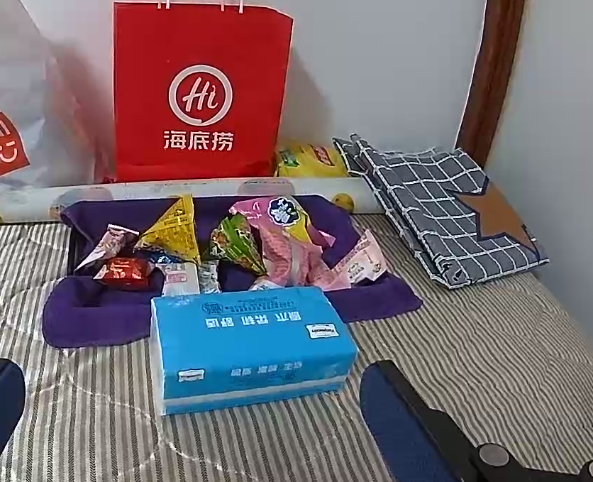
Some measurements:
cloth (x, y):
<94, 318>
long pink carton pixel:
long pink carton not visible
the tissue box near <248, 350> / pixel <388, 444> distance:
23cm
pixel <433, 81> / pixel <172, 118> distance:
51cm
